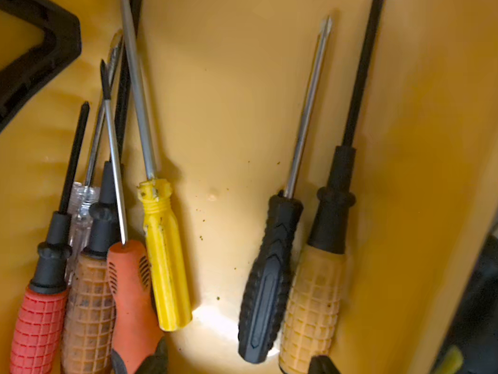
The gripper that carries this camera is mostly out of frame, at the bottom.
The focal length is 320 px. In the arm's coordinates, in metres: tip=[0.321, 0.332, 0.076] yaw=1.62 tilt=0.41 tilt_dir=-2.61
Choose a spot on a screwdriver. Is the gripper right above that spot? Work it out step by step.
Screwdriver: at (264, 302)
Going straight down, the gripper lands at: (248, 302)
Offset right in the picture ≈ 0.006 m
Offset up in the picture ≈ 0.001 m
Picture right, in the arm's axes = (cos(yaw), sin(yaw)) = (cos(1.62), sin(1.62)) = (-0.049, 0.999)
Picture up, in the arm's axes = (-sin(yaw), cos(yaw)) = (-0.999, -0.049)
Move = offset right * picture right + offset up * picture up = 0.006 * (-0.049, 0.999) + 0.001 * (-0.999, -0.049) = (-0.001, 0.006) m
Target = tip + move = (0.321, 0.332) + (-0.001, 0.006) = (0.320, 0.338) m
Length of the move = sqrt((-0.001)^2 + 0.006^2) = 0.006 m
Lined up (within 0.02 m)? 0.006 < 0.02, so yes
